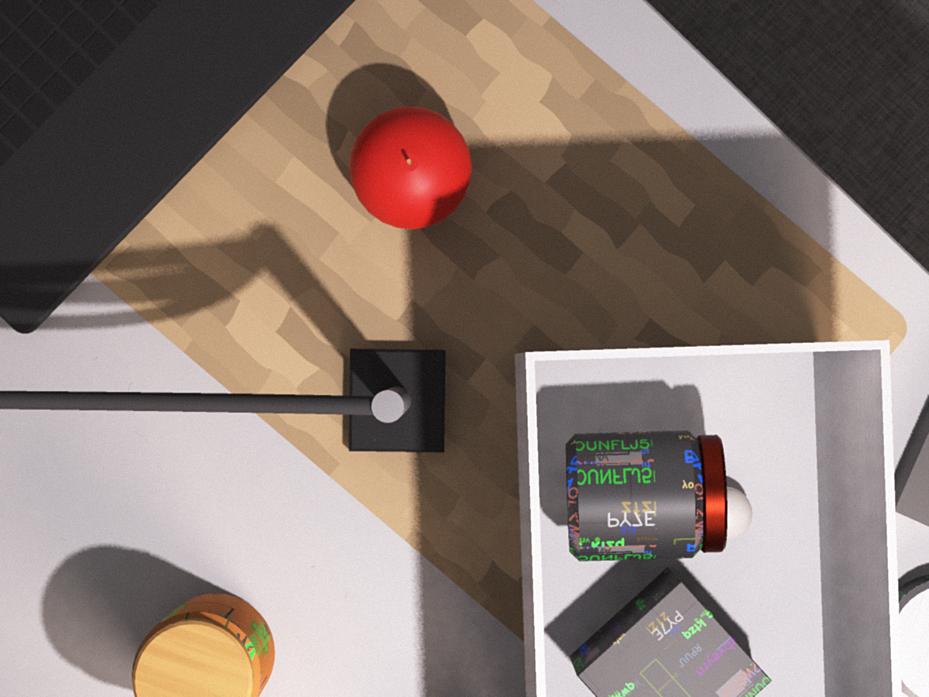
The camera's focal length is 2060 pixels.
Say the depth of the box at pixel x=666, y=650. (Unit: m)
~1.26m

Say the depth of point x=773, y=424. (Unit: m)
~1.35m

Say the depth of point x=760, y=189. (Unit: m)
~1.35m

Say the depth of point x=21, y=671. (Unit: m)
~1.35m

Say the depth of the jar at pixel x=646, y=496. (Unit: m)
~1.25m

